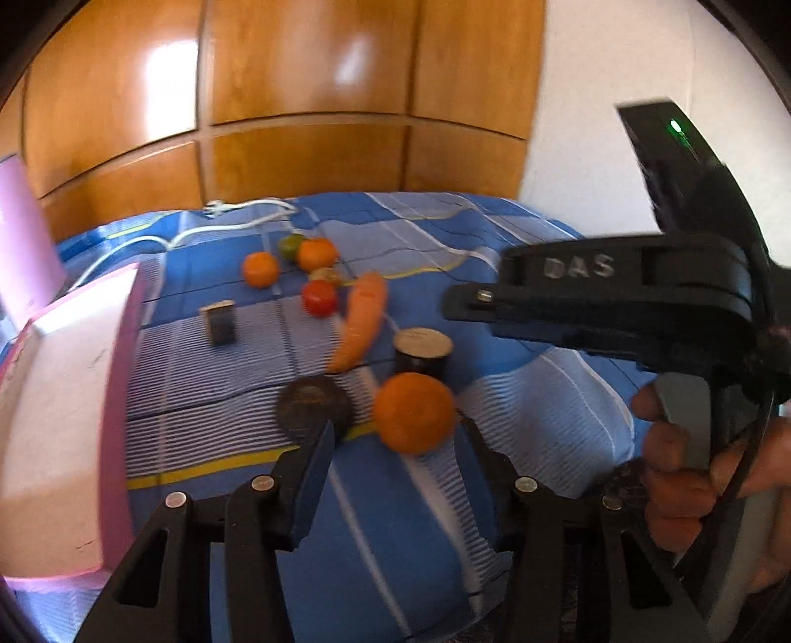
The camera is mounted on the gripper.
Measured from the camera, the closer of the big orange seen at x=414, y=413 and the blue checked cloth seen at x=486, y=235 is the big orange.
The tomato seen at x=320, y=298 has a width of 1.2 inches.
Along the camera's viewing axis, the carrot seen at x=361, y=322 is 8.2 inches out.
